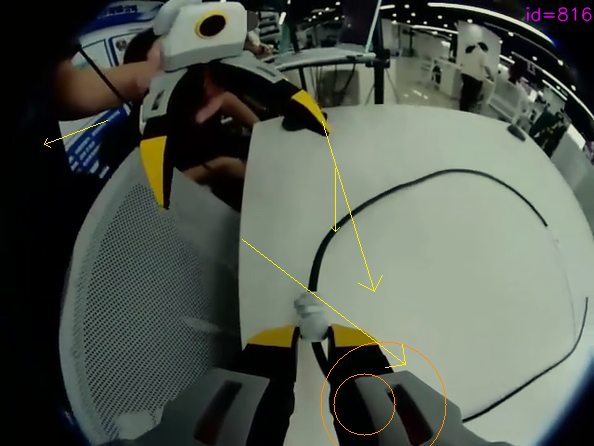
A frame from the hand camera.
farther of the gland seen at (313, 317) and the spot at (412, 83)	the spot at (412, 83)
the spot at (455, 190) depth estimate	10 inches
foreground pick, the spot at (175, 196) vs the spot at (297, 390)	the spot at (297, 390)
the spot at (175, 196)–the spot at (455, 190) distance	16 inches
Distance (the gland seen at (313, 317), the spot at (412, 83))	179 inches
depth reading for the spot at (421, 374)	5 inches
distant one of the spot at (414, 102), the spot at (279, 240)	the spot at (414, 102)
